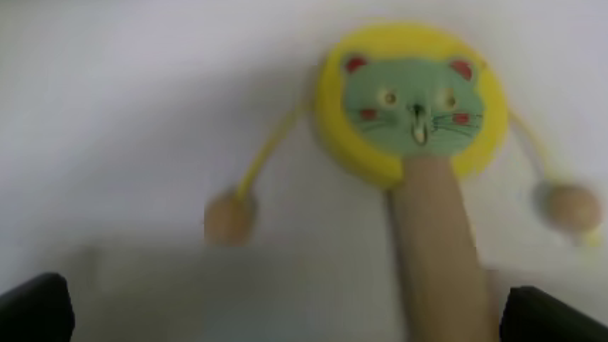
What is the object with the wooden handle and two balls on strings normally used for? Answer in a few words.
Making rattling sounds in play
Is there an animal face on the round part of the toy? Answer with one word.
Yes
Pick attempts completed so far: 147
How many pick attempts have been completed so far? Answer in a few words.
147 pick attempts
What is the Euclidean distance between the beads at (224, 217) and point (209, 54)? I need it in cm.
~5.3 cm
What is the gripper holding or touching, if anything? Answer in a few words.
Nothing
